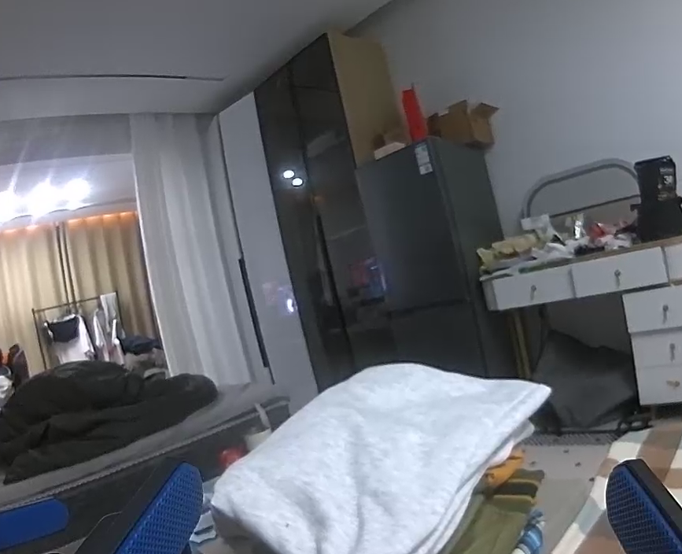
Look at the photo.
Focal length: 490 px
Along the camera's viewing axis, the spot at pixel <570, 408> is 1.730 metres out.
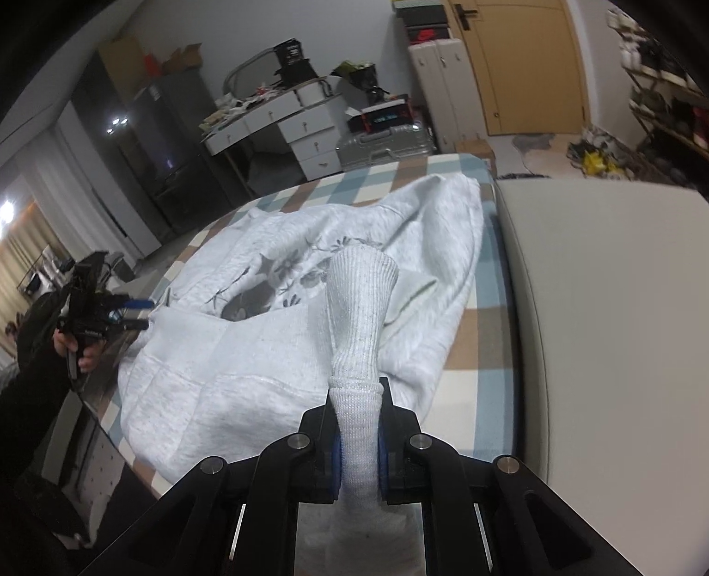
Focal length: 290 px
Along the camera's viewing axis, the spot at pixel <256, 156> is 2.024 metres out.
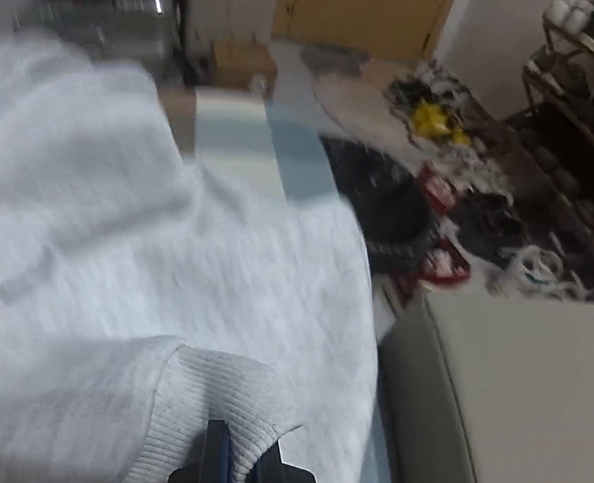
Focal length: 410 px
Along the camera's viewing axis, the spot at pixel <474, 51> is 1.605 metres out.
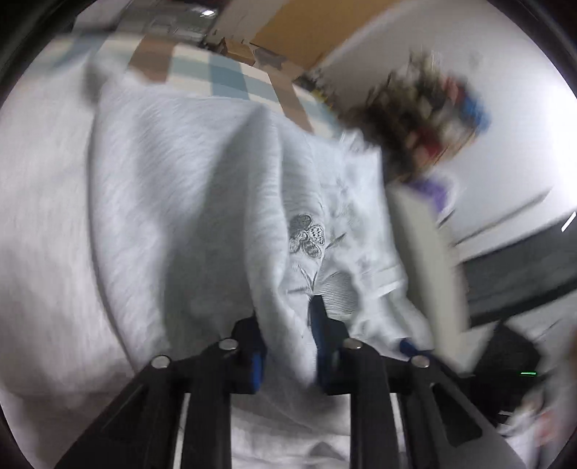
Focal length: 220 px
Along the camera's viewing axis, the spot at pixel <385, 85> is 1.108 metres out.
